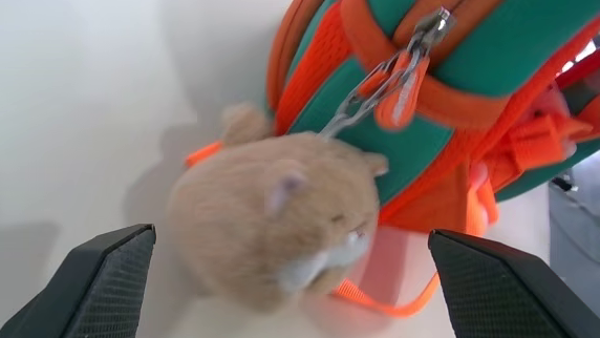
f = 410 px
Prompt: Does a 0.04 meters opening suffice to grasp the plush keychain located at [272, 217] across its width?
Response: No

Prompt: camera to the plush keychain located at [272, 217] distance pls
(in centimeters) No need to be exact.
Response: 13 centimeters

